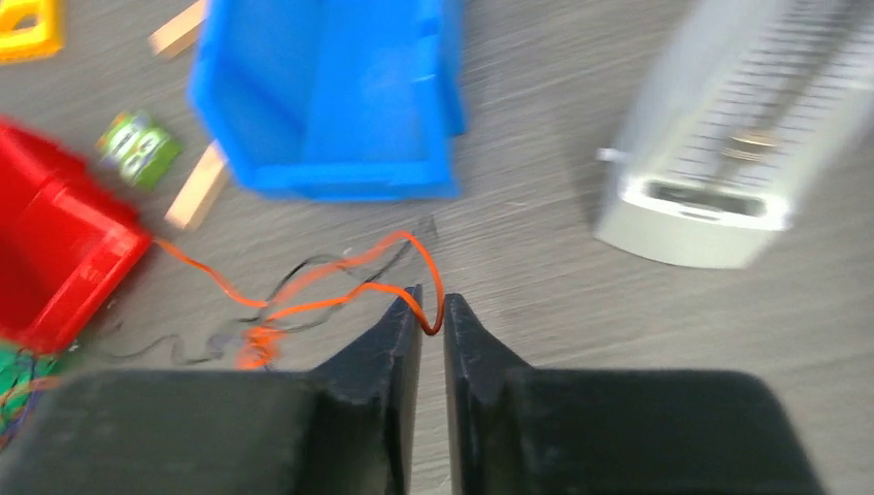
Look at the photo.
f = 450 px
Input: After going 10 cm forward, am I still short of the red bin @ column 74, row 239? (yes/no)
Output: yes
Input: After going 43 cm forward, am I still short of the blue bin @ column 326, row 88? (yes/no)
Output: no
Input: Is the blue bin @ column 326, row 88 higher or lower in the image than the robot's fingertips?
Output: The blue bin @ column 326, row 88 is higher in the image.
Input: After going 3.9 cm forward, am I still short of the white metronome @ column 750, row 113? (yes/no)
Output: yes
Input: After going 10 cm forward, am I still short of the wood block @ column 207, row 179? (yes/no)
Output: yes
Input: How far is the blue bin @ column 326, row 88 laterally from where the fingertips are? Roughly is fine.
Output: Roughly 9 cm to the left.
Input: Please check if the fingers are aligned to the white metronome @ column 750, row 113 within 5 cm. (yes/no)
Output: no
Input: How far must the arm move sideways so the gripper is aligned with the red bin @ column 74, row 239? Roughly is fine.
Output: Around 34 cm to the left.
